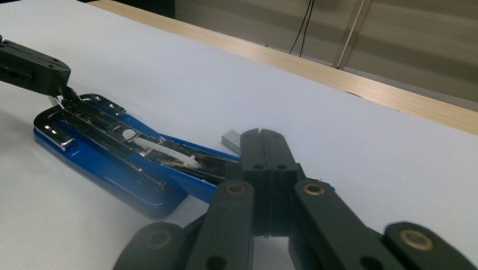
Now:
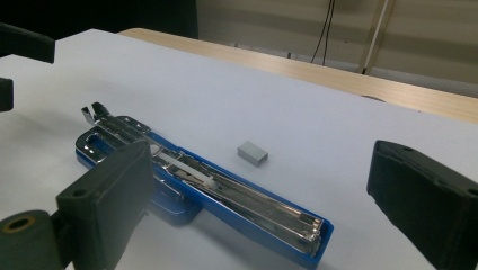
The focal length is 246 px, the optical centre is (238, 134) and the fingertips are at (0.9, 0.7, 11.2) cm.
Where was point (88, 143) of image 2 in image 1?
[50, 122]
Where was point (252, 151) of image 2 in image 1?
[237, 140]
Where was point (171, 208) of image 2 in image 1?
[150, 200]
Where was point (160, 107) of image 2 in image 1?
[136, 87]
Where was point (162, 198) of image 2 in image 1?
[138, 187]
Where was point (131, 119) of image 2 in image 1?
[102, 98]
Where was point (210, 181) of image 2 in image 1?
[191, 161]
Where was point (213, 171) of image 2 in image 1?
[196, 152]
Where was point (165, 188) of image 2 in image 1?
[143, 178]
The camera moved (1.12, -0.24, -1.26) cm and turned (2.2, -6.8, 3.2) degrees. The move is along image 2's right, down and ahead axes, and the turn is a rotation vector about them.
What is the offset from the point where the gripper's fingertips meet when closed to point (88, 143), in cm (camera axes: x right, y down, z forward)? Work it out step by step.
Match in image 1: (50, 122)
Lens distortion: small
With the camera's turn undone = (50, 122) rotated by (-2.2, 6.8, -3.2) degrees = (93, 141)
Disparity in x = 93 - 88 = 5 px, too small to triangulate
Depth: about 20.6 cm
Right of the camera = (x - centre x) * depth / focal length = (88 - 238) * 20.6 / 246 = -12.6 cm
Down from the camera = (y - centre y) * depth / focal length = (143 - 134) * 20.6 / 246 = 0.8 cm
From the fingertips = (right, down, depth) - fingertips = (-12.6, 0.8, 20.6) - (0.9, 0.7, 11.2) = (-13.5, 0.1, 9.4) cm
Would the fingertips close on that exact spot? no
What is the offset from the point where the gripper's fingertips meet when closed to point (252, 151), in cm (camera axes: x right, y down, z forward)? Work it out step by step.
Match in image 1: (237, 140)
Lens distortion: small
With the camera's turn undone = (237, 140) rotated by (-2.2, 6.8, -3.2) degrees = (267, 149)
Disparity in x = 267 - 252 = 15 px
Pixels from centre = 267 - 238 = 29 px
Depth = (focal length * move right - pixels from centre * move ahead) / disparity = (246 * 1.12 - 29 * (-1.26)) / 15 = (275.52 - (-36.54)) / 15 = 312.06 / 15 = 20.8 cm
Right of the camera = (x - centre x) * depth / focal length = (252 - 238) * 20.8 / 246 = 1.2 cm
Down from the camera = (y - centre y) * depth / focal length = (151 - 134) * 20.8 / 246 = 1.4 cm
From the fingertips = (right, down, depth) - fingertips = (1.2, 1.4, 20.8) - (0.9, 0.7, 11.2) = (0.3, 0.7, 9.6) cm
Would the fingertips close on that exact spot? no
